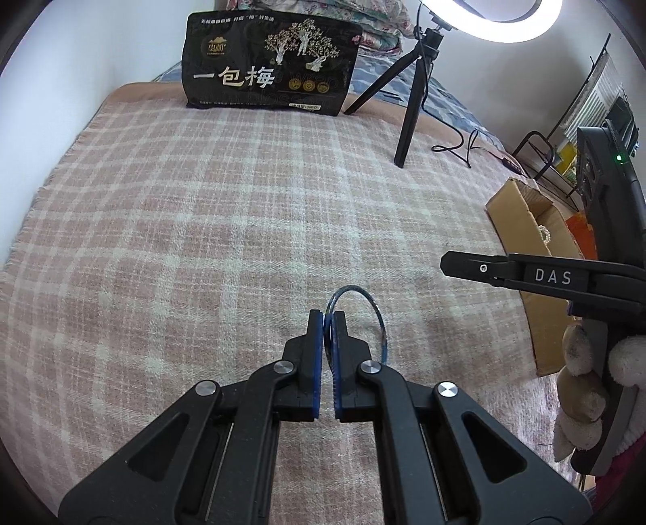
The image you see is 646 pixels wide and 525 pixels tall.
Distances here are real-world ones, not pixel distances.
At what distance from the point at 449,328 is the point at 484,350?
4.9 centimetres

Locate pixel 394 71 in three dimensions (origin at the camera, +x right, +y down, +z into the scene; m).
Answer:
(0.098, -0.258, 0.270)

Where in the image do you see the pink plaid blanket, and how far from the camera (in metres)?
(201,225), 0.179 metres

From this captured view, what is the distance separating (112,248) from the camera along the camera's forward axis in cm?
14.5

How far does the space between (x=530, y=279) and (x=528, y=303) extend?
7.92 inches

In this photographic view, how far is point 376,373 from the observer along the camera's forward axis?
0.239ft

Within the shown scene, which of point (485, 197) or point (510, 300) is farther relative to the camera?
point (485, 197)

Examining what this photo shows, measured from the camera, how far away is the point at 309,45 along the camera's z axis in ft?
0.775

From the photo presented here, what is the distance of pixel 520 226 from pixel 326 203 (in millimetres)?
237

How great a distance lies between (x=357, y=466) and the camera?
0.384 ft

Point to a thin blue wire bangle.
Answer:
[373, 311]

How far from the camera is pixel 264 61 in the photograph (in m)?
0.243

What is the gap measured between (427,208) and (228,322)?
0.762 feet

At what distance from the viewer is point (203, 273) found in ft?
0.526

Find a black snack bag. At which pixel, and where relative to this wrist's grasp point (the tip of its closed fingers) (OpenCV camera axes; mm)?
(266, 65), offset (-75, -280, 116)

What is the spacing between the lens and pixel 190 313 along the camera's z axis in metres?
0.144

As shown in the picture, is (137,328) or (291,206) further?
(291,206)

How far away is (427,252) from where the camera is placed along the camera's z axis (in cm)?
22.5

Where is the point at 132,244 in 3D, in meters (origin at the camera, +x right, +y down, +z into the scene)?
(-0.151, -0.008, 0.153)

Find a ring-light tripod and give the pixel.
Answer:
(411, 117)

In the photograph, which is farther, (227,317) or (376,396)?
(227,317)
